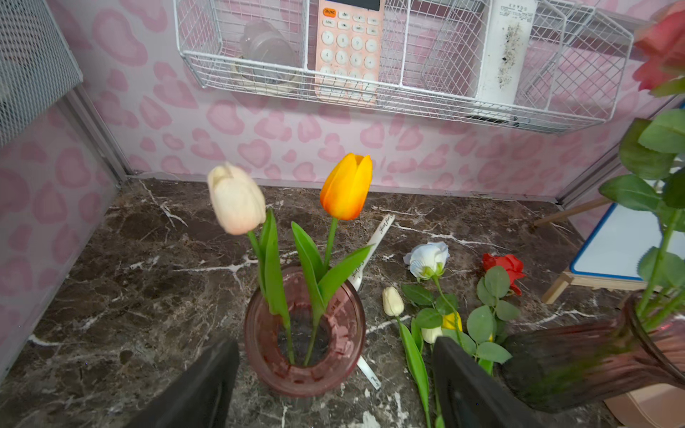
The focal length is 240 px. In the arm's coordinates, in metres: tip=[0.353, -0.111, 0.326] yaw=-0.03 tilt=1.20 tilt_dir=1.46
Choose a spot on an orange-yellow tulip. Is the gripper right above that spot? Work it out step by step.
Orange-yellow tulip: at (348, 182)
Where the gripper would land: (288, 412)
Error right in the image ≈ 0.009 m
Error up in the image ≈ 0.094 m
Image right, in the arm's axes = (cos(yaw), sin(yaw)) = (cos(-0.03), sin(-0.03)) = (1.000, -0.030)
Image up, in the arm's axes = (-sin(yaw), cos(yaw)) = (0.030, 1.000)
Move = error right * image right + error up * image up = 0.009 * (1.000, -0.030) + 0.094 * (0.030, 1.000) = (0.012, 0.094) m
Target = tip + move = (0.353, -0.111) + (0.012, 0.094) = (0.365, -0.017) m
Length of the move = sqrt(0.012^2 + 0.094^2) = 0.095 m
Lined up (within 0.02 m)? 0.095 >= 0.02, so no
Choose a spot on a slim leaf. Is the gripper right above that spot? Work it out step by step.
Slim leaf: at (336, 275)
Where the gripper would land: (288, 412)
Error right in the image ≈ 0.016 m
Error up in the image ≈ 0.070 m
Image right, in the arm's axes = (cos(yaw), sin(yaw)) = (cos(-0.03), sin(-0.03)) = (1.000, -0.030)
Image up, in the arm's axes = (-sin(yaw), cos(yaw)) = (0.030, 1.000)
Move = error right * image right + error up * image up = 0.016 * (1.000, -0.030) + 0.070 * (0.030, 1.000) = (0.018, 0.070) m
Target = tip + move = (0.353, -0.111) + (0.018, 0.070) = (0.371, -0.041) m
Length of the move = sqrt(0.018^2 + 0.070^2) = 0.072 m
Lined up (within 0.02 m)? 0.072 >= 0.02, so no
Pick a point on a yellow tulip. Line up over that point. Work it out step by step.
Yellow tulip: at (448, 320)
Where the gripper would land: (288, 412)
Error right in the image ≈ 0.255 m
Error up in the image ≈ 0.118 m
Image right, in the arm's axes = (cos(yaw), sin(yaw)) = (cos(-0.03), sin(-0.03)) = (1.000, -0.030)
Image up, in the arm's axes = (-sin(yaw), cos(yaw)) = (0.030, 1.000)
Move = error right * image right + error up * image up = 0.255 * (1.000, -0.030) + 0.118 * (0.030, 1.000) = (0.259, 0.110) m
Target = tip + move = (0.353, -0.111) + (0.259, 0.110) = (0.612, -0.001) m
Length of the move = sqrt(0.259^2 + 0.110^2) = 0.281 m
Lined up before moving (within 0.02 m)? 0.281 >= 0.02, so no
